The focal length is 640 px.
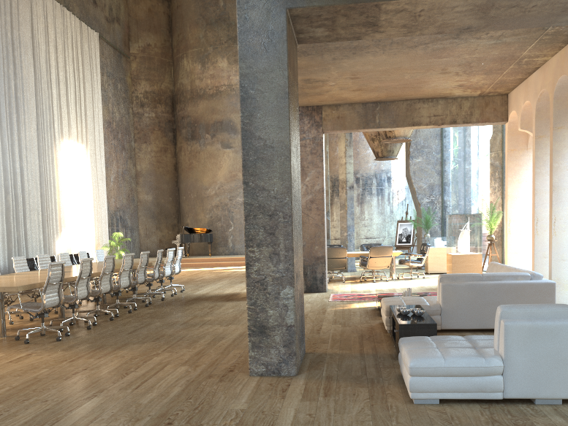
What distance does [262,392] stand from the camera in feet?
17.0

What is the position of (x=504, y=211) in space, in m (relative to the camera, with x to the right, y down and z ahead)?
(7.30, -0.02, 21.73)

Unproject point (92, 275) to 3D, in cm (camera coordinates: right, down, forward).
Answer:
(-299, 97, 990)

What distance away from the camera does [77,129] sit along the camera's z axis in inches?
855

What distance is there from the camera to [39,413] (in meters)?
4.72

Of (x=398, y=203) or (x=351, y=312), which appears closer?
(x=351, y=312)

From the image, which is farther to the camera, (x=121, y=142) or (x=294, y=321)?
(x=121, y=142)

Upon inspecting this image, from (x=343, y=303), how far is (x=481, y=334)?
3.82 m

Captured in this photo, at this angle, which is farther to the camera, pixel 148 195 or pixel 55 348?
pixel 148 195

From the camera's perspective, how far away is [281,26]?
586 cm

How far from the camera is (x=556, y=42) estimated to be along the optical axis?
31.2 feet

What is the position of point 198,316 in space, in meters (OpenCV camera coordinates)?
(-1.38, 1.65, 10.20)

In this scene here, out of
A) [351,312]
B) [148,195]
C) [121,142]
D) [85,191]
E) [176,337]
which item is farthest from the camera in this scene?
[148,195]

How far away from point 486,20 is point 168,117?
78.2ft

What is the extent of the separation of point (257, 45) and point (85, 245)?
1725 cm

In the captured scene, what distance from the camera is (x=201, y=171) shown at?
27659 millimetres

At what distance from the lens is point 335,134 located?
27.1m

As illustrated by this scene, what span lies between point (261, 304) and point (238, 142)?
21.9 meters

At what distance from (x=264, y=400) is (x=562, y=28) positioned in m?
6.71

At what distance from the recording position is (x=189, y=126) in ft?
92.0

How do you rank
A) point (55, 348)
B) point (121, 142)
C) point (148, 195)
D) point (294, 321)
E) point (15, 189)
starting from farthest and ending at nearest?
point (148, 195) → point (121, 142) → point (15, 189) → point (55, 348) → point (294, 321)

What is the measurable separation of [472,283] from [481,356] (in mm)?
3304

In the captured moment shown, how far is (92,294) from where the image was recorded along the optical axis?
9.90 m
